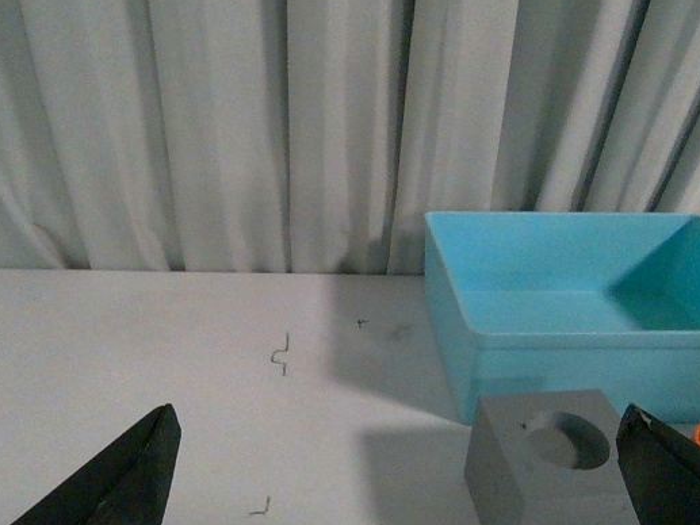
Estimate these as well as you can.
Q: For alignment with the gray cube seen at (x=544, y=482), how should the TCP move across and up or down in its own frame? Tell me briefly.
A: Shift 11.0 centimetres to the right and 17.7 centimetres down.
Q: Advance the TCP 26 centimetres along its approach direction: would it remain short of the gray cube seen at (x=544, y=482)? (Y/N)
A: N
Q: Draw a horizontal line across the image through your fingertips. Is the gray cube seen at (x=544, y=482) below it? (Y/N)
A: Y.
